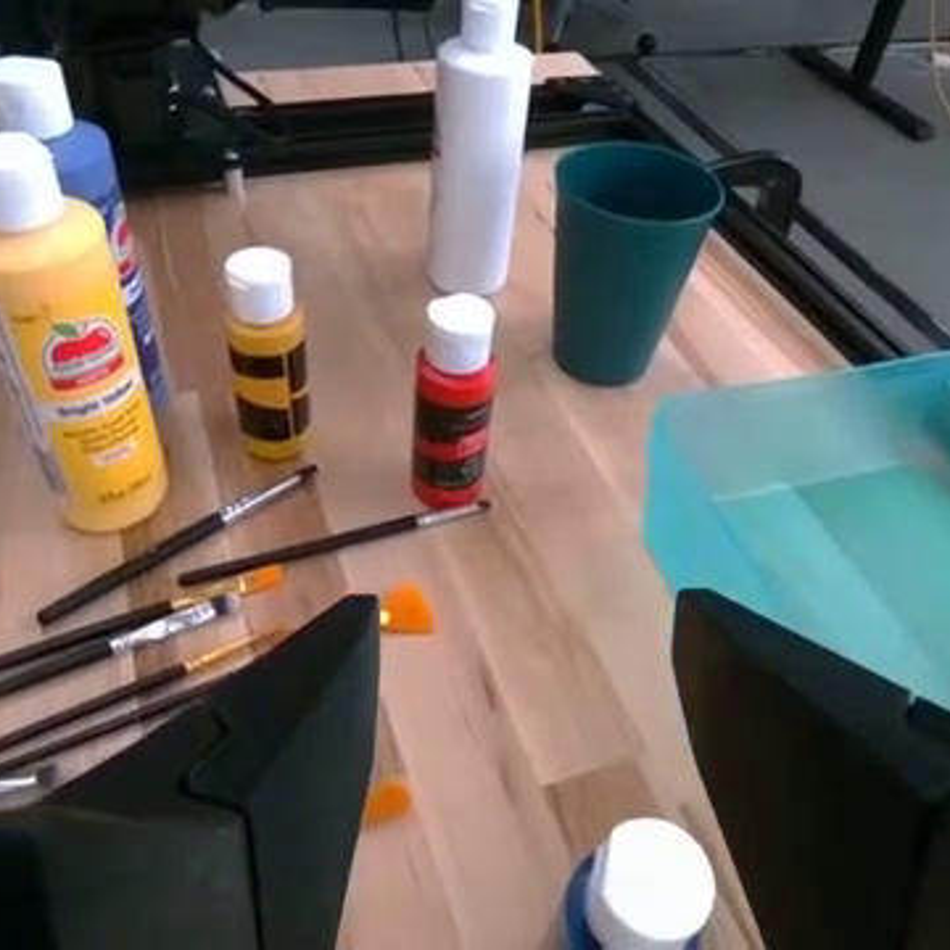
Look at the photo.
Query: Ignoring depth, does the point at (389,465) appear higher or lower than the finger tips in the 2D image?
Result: higher
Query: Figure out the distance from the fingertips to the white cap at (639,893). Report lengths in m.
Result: 0.112 m
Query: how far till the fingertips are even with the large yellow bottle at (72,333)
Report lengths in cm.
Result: 20.1 cm
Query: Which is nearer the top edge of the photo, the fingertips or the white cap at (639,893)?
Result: the fingertips
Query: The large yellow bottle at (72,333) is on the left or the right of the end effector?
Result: left
